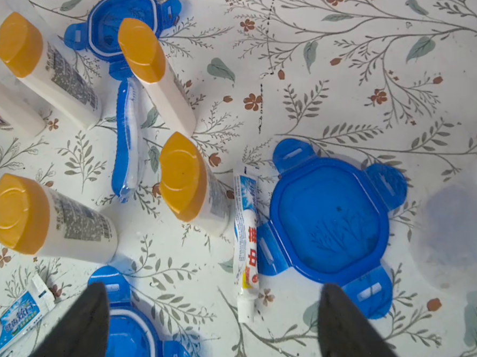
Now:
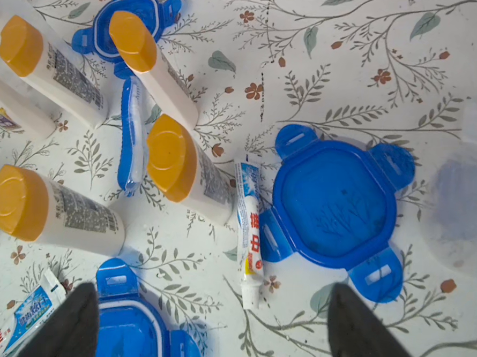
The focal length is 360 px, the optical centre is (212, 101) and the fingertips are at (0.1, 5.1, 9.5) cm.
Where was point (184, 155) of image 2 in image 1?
[198, 177]
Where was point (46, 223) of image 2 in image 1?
[47, 236]
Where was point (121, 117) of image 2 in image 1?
[116, 120]
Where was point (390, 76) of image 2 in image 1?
[386, 97]
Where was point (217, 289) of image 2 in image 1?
[212, 301]
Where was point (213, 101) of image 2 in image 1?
[211, 109]
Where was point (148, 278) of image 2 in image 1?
[141, 287]
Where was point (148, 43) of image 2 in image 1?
[158, 54]
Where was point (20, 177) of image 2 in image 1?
[21, 189]
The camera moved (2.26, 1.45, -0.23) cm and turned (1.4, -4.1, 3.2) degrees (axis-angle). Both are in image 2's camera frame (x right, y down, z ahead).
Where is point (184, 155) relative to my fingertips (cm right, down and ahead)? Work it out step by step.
Same point in image 1: (198, 177)
Lens distortion: small
Without the rotation = (198, 177) rotated by (-1.4, 4.1, -3.2) degrees = (228, 186)
Disparity in x = 228 - 184 = 44 px
Pixels from centre = 228 - 212 = 16 px
Depth = (focal length * move right - pixels from centre * move ahead) / disparity = (360 * 2.26 - 16 * (-0.23)) / 44 = (813.6 - (-3.68)) / 44 = 817.28 / 44 = 18.6 cm
Right of the camera ≈ -1.4 cm
Down from the camera ≈ 2.6 cm
Offset = (right, down, depth) - fingertips = (-1.4, 2.6, 18.6) - (0.1, 5.1, 9.5) = (-1.5, -2.5, 9.1) cm
If I closed now, would that point be between the fingertips? no
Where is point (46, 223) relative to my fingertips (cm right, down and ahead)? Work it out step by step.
Same point in image 1: (47, 236)
Lens distortion: small
Without the rotation = (47, 236) rotated by (-1.4, 4.1, -3.2) degrees = (84, 250)
Disparity in x = 84 - 46 = 38 px
Pixels from centre = 84 - 212 = -128 px
Depth = (focal length * move right - pixels from centre * move ahead) / disparity = (360 * 2.26 - (-128) * (-0.23)) / 38 = (813.6 - 29.44) / 38 = 784.16 / 38 = 20.6 cm
Right of the camera ≈ -9.6 cm
Down from the camera ≈ 6.6 cm
Offset = (right, down, depth) - fingertips = (-9.6, 6.6, 20.6) - (0.1, 5.1, 9.5) = (-9.7, 1.5, 11.1) cm
If I closed now, would that point be between the fingertips? no
